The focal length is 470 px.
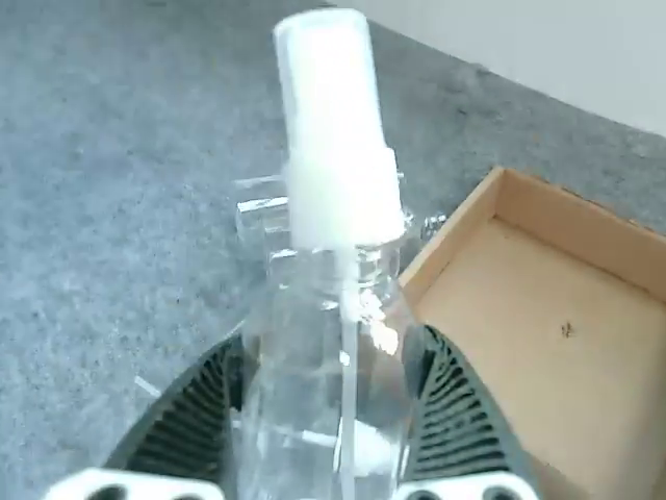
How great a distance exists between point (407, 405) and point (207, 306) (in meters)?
0.184

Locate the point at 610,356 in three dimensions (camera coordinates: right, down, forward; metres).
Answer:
(0.144, 0.058, 0.256)

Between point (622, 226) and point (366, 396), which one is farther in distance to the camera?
point (622, 226)

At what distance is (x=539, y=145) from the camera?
37.6 centimetres

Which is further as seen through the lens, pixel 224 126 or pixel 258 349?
pixel 224 126

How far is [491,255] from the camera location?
0.977 ft

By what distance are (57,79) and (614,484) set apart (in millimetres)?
487

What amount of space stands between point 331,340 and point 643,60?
0.389 metres

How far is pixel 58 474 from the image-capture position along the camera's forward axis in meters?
0.208

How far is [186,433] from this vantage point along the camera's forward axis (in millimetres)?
86

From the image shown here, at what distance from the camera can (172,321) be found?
0.260 meters

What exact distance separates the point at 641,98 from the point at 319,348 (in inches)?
15.60

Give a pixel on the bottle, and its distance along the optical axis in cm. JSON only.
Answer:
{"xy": [331, 344], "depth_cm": 9.8}

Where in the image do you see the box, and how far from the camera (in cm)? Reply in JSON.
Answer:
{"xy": [520, 344], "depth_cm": 25.9}

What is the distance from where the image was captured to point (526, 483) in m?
0.073

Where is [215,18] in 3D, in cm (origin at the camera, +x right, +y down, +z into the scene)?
(-13.2, -23.9, 48.4)

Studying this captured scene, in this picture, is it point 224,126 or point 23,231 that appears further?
point 224,126

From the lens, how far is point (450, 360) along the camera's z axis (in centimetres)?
10.6

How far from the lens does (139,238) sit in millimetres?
297
